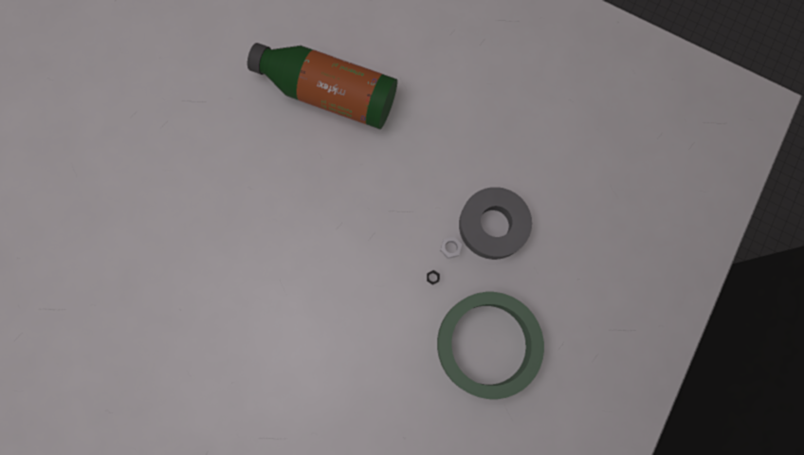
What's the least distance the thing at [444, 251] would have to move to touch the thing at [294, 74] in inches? 5 inches
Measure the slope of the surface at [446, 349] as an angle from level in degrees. 0 degrees
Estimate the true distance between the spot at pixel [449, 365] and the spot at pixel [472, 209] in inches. 6 inches
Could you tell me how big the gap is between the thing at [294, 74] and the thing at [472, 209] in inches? 5 inches
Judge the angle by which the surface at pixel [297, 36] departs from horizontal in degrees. 0 degrees
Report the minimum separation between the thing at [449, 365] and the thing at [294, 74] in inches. 8 inches
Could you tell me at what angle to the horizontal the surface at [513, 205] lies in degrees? 0 degrees
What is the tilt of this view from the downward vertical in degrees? 12 degrees
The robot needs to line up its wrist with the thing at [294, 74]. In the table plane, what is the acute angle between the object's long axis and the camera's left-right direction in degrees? 20 degrees
